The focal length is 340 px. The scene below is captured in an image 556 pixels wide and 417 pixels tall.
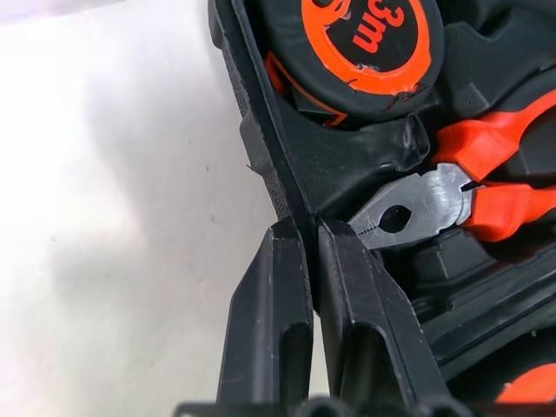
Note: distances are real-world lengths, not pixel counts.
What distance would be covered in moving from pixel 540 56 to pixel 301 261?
4.70 inches

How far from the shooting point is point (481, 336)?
0.106 m

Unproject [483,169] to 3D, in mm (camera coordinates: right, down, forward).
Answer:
(69, -13, 113)

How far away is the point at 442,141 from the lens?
0.118m

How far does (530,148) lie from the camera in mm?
119

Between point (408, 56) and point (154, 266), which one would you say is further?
point (154, 266)

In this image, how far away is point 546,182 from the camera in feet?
0.404

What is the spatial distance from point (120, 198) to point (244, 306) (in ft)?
0.334

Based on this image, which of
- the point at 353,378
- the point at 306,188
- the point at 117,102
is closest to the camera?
the point at 353,378

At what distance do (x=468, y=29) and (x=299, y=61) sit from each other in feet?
0.224

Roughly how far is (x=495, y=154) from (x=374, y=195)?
0.047 m

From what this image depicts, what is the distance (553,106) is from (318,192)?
0.103m

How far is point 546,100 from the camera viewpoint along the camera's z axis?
0.385ft

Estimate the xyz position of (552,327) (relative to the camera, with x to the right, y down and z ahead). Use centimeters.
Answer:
(9.5, 4.1, 11.6)

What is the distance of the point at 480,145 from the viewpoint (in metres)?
0.113

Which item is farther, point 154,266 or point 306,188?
point 154,266

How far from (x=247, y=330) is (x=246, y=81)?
0.066 m

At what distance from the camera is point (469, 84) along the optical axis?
0.114m

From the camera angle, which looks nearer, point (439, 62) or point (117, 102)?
point (439, 62)

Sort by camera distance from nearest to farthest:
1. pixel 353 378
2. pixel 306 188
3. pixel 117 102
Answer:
pixel 353 378 < pixel 306 188 < pixel 117 102

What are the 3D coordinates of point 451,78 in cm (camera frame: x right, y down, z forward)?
(5.9, -4.4, 11.5)

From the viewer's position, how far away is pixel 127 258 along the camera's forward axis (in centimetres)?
14.2

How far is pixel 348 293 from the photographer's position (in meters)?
0.066
